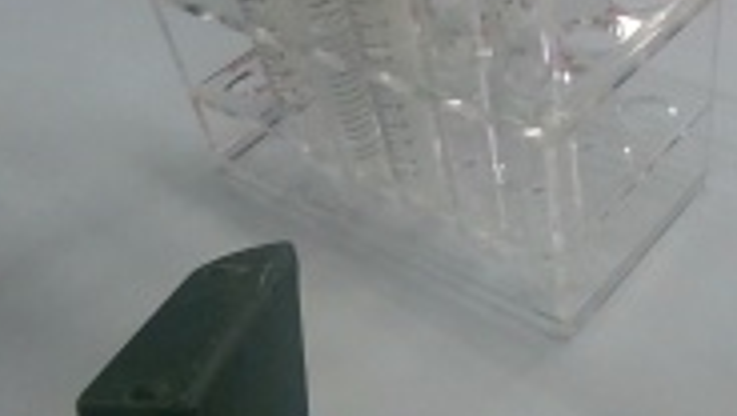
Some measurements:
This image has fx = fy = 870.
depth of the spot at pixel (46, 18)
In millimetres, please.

446

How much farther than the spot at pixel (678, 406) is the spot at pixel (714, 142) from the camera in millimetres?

76

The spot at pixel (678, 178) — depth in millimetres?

271

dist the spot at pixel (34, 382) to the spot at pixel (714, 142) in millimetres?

229

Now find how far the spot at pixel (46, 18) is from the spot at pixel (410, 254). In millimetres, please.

256

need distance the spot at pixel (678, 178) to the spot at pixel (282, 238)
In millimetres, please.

131

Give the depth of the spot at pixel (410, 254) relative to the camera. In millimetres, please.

276

